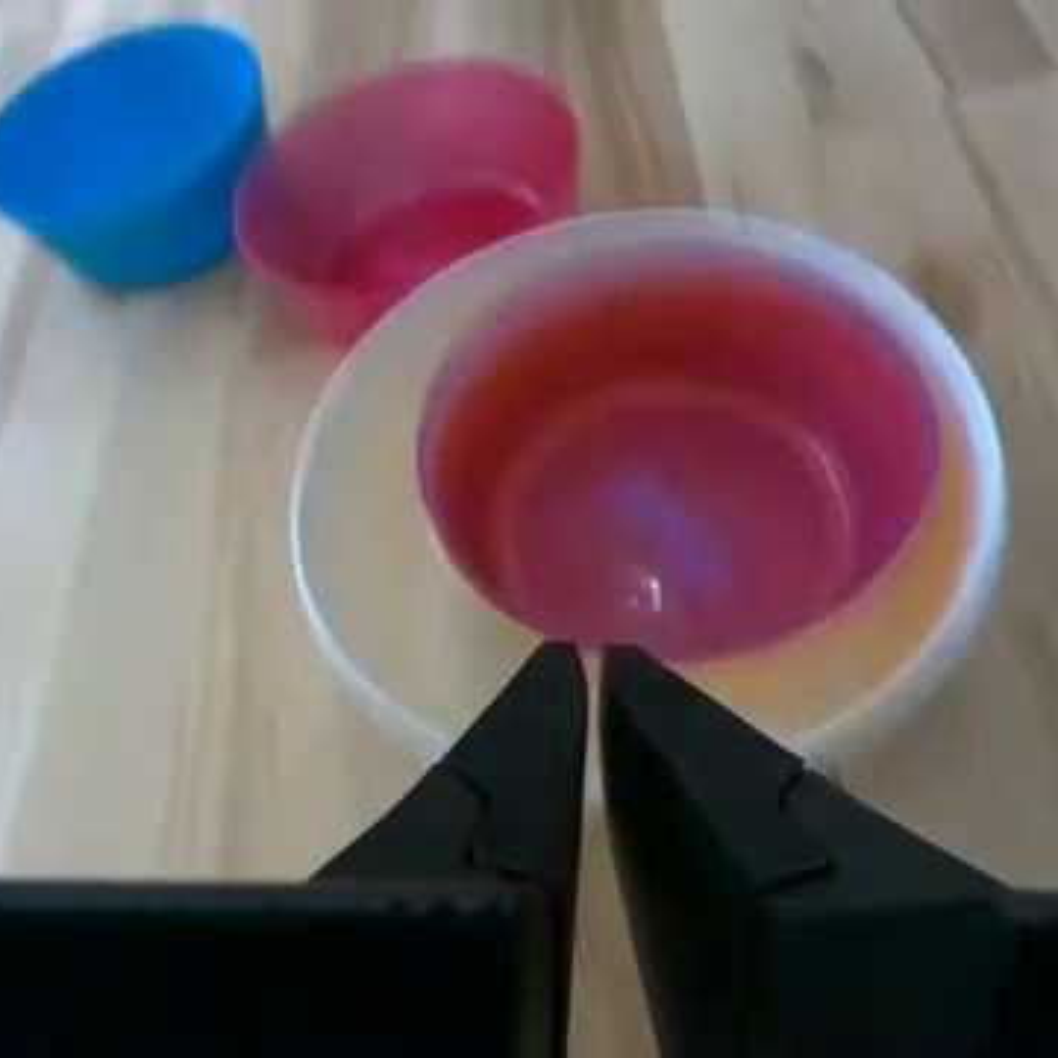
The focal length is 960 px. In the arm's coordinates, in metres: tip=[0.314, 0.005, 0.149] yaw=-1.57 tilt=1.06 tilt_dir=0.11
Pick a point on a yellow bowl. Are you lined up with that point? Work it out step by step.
Yellow bowl: pixel (938, 559)
Going straight down, the gripper lands at: (677, 1015)
Offset right in the picture ≈ 0.067 m
Offset up in the picture ≈ 0.071 m
Picture right, in the arm's axes = (cos(yaw), sin(yaw)) = (cos(-1.57), sin(-1.57)) = (0.001, -1.000)
Picture up, in the arm's axes = (-sin(yaw), cos(yaw)) = (1.000, 0.001)
Move = offset right × picture right + offset up × picture up = 0.067 × (0.001, -1.000) + 0.071 × (1.000, 0.001) = (0.071, -0.067) m
Goal = tip + move = (0.314, 0.005) + (0.071, -0.067) = (0.385, -0.062) m
Distance to move = √(0.071² + (-0.067)²) = 0.098 m
Lined up (within 0.02 m)? 0.098 ≥ 0.02, so no
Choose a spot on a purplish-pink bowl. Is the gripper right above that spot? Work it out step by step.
Purplish-pink bowl: pixel (677, 483)
Going straight down, the gripper lands at: (677, 1015)
Offset right in the picture ≈ 0.017 m
Offset up in the picture ≈ 0.128 m
Picture right, in the arm's axes = (cos(yaw), sin(yaw)) = (cos(-1.57), sin(-1.57)) = (0.001, -1.000)
Picture up, in the arm's axes = (-sin(yaw), cos(yaw)) = (1.000, 0.001)
Move = offset right × picture right + offset up × picture up = 0.017 × (0.001, -1.000) + 0.128 × (1.000, 0.001) = (0.128, -0.017) m
Goal = tip + move = (0.314, 0.005) + (0.128, -0.017) = (0.442, -0.012) m
Distance to move = √(0.128² + (-0.017)²) = 0.129 m
Lined up (within 0.02 m)? 0.129 ≥ 0.02, so no
